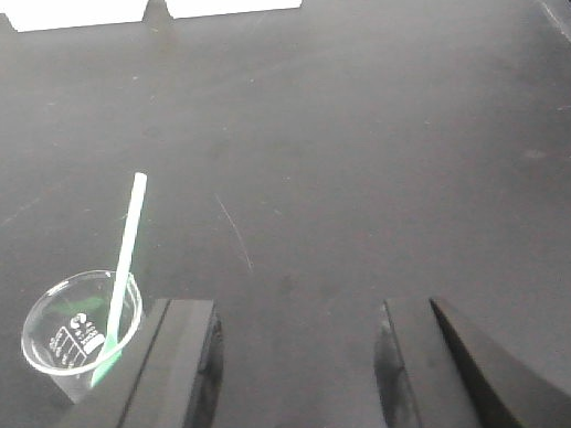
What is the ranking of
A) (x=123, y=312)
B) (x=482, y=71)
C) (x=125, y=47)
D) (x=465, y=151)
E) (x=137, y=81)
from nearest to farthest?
(x=123, y=312) → (x=465, y=151) → (x=482, y=71) → (x=137, y=81) → (x=125, y=47)

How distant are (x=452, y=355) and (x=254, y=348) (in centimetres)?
19.9

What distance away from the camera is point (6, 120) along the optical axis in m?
0.449

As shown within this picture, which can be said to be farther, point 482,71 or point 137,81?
point 137,81

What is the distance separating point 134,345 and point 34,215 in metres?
0.305

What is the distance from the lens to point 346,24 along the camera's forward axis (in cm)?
50.1

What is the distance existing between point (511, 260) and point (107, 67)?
0.375 metres

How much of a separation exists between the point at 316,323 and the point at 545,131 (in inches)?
8.50

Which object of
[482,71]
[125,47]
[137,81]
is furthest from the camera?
[125,47]

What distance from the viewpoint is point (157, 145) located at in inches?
16.04

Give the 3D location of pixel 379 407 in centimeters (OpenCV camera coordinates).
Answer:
(4.4, 9.0, 25.9)

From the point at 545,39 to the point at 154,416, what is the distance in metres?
0.471

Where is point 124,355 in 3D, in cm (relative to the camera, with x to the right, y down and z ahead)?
(-2.8, 2.5, 9.8)

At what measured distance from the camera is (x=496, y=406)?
80 mm

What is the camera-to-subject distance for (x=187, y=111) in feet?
1.420

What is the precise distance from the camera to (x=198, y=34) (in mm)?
514

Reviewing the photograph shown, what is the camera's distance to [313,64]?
18.15 inches

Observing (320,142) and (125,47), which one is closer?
(320,142)

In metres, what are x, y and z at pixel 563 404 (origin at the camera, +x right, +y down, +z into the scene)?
(0.039, 0.027, 0.077)

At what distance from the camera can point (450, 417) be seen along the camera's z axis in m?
0.085

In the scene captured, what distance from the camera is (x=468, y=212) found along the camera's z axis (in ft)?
1.088

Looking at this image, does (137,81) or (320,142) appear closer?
(320,142)

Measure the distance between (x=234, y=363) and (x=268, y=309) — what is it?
3.4cm
